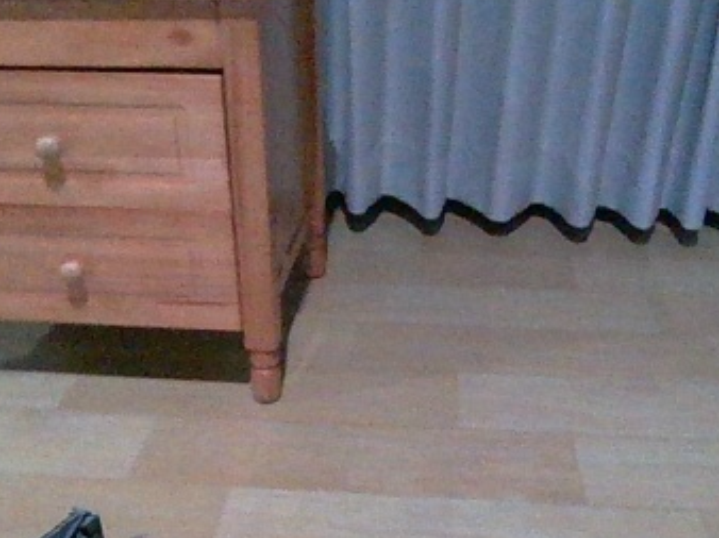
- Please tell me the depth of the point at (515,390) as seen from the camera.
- 1075 millimetres
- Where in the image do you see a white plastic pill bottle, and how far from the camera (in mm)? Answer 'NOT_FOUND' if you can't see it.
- NOT_FOUND
